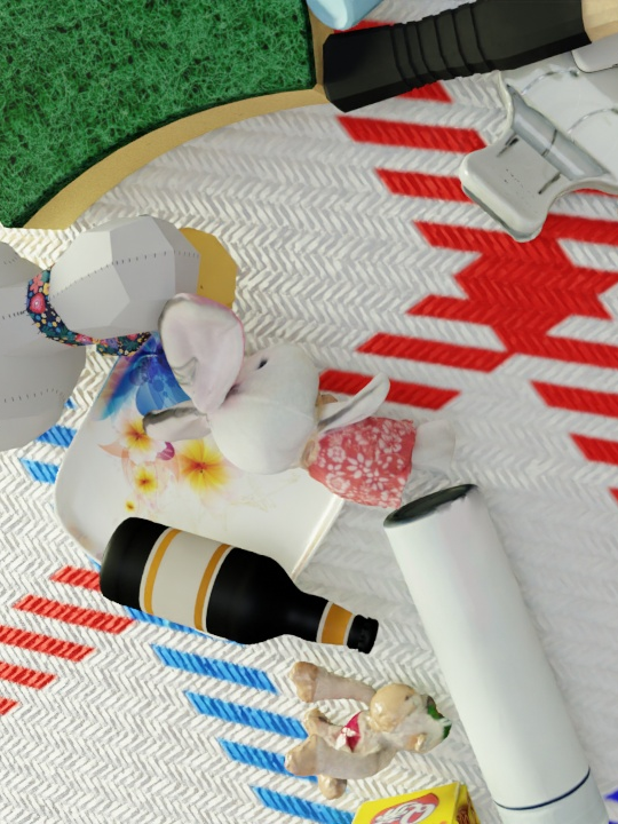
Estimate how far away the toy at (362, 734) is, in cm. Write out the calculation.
Endpoints: (303, 726), (450, 726)
Real size: about 9.6 cm
Size in the image = 450 - 303 = 147 px
Focal length: about 1050 px
Depth = focal length * real size / size in the image = 1050 * 9.6 / 147 = 68.6 cm
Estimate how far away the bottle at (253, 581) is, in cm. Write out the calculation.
Endpoints: (105, 554), (376, 637)
Real size: about 18.5 cm
Size in the image = sqrt((376 - 105)^2 + (637 - 554)^2) = 283 px
Depth = focal length * real size / size in the image = 1050 * 18.5 / 283 = 68.6 cm
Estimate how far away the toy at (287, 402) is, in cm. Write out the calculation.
Endpoints: (163, 351), (451, 457)
Real size: about 18.6 cm
Size in the image = sqrt((451 - 163)^2 + (457 - 351)^2) = 307 px
Depth = focal length * real size / size in the image = 1050 * 18.6 / 307 = 63.6 cm
